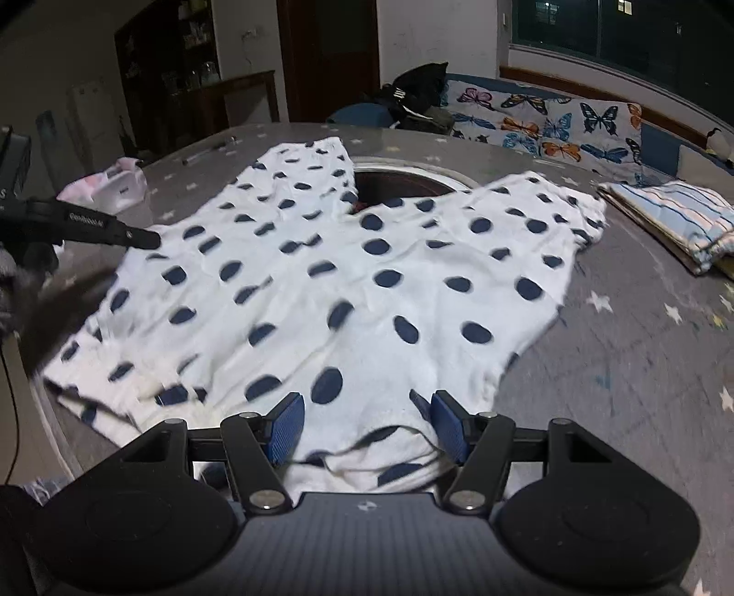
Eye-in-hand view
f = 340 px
Q: The surface at 613,244 and the surface at 259,348: distance (millimeters)? Roughly is fine. Just the number.
A: 376
Q: So how far away from us is the surface at 613,244 in this picture (millimeters)? Roughly is fine. Just the number.
A: 308
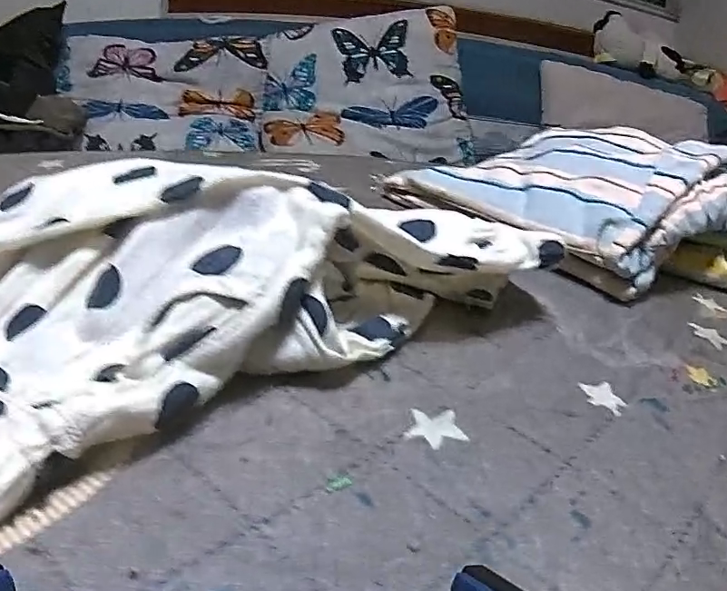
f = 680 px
Q: The surface at 216,509 and the surface at 94,579: distance (millimeters)? Roughly is fine. Just the number.
A: 49
Q: So how far away from us is the surface at 246,392 in this picture (millimeters)? Roughly is fine. Just the number.
A: 276
